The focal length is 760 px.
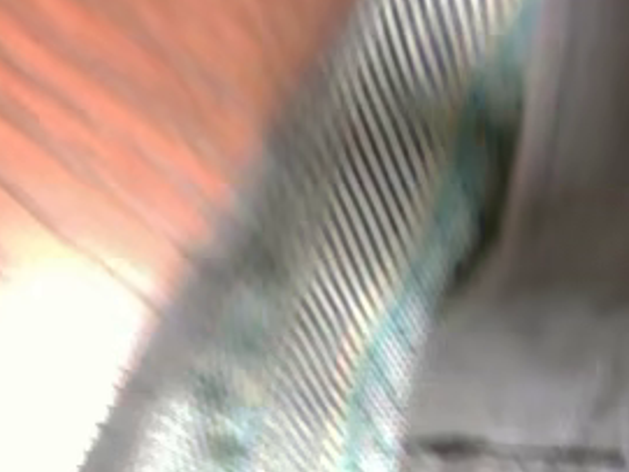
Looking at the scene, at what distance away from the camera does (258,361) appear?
0.618 ft

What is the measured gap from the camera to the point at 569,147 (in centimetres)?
18.6

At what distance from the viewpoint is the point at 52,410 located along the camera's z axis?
0.190 metres

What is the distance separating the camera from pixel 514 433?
191mm

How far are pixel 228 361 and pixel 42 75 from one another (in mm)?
84

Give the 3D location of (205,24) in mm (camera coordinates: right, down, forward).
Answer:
(-26, -50, 184)

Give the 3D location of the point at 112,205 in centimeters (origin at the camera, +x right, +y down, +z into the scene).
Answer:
(-5.1, -0.7, 18.6)

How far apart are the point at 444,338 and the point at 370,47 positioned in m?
0.073

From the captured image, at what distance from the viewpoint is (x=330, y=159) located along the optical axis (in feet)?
0.609

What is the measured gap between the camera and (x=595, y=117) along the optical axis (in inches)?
7.29

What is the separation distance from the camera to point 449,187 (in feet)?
0.610

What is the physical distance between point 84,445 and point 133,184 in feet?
0.227

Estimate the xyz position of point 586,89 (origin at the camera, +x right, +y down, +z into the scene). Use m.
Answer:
(0.063, -0.034, 0.185)

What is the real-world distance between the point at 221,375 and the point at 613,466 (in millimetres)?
101

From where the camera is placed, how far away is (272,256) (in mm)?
187

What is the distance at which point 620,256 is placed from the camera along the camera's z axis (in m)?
0.187
